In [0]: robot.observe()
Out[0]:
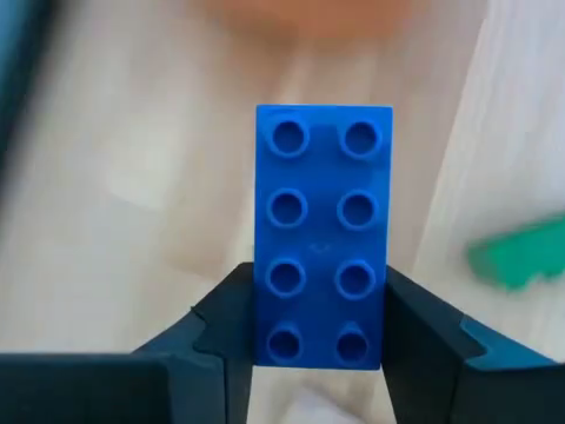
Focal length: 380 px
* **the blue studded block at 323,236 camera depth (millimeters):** 90
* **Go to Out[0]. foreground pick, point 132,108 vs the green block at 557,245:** green block at 557,245
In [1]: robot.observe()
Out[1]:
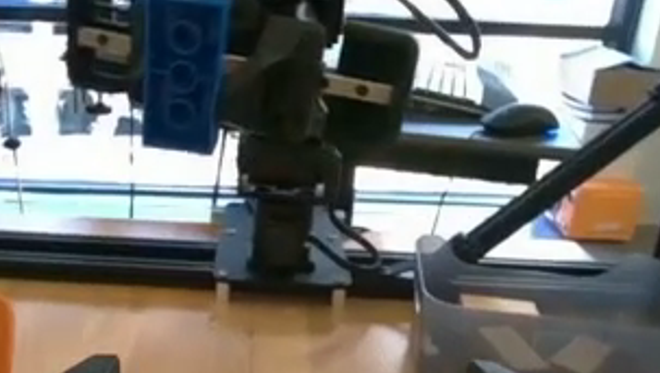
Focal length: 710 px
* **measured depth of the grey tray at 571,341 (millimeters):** 487
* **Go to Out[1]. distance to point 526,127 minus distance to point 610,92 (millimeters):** -1858
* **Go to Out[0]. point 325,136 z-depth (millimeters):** 89
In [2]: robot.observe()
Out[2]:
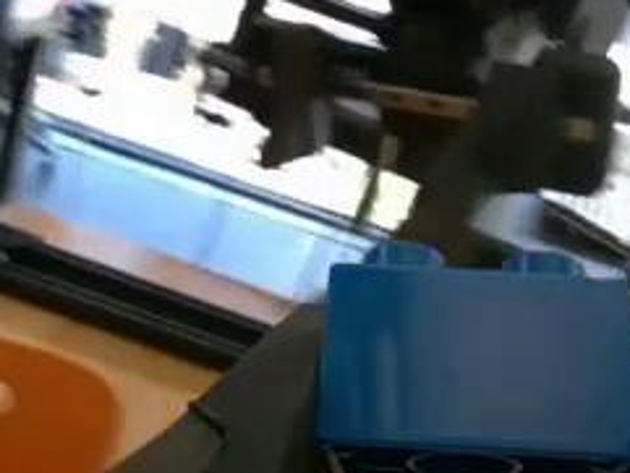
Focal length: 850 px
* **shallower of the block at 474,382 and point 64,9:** block at 474,382
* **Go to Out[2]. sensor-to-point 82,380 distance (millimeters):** 430
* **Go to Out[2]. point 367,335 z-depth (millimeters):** 83
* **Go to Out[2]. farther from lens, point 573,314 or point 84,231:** point 84,231
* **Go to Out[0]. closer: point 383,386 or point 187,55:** point 383,386
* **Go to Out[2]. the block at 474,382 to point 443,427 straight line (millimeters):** 5
